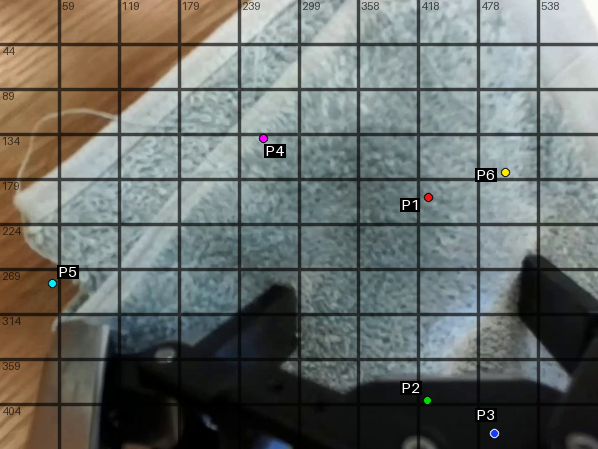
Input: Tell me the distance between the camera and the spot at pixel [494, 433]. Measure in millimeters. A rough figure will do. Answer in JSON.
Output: {"answer_mm": 81}
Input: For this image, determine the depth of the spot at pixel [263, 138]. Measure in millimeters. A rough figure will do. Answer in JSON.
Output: {"answer_mm": 137}
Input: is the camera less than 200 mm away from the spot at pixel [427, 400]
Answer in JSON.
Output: {"answer": true}
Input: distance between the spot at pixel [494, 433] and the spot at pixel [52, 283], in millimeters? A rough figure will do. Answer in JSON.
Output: {"answer_mm": 125}
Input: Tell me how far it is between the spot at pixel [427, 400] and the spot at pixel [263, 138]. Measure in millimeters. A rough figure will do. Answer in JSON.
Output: {"answer_mm": 85}
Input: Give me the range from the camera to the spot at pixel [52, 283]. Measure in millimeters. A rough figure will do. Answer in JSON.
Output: {"answer_mm": 140}
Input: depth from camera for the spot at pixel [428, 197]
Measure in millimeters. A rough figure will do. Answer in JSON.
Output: {"answer_mm": 148}
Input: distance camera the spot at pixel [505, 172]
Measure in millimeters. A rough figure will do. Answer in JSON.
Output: {"answer_mm": 154}
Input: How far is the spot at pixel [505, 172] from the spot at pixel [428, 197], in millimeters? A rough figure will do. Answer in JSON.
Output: {"answer_mm": 31}
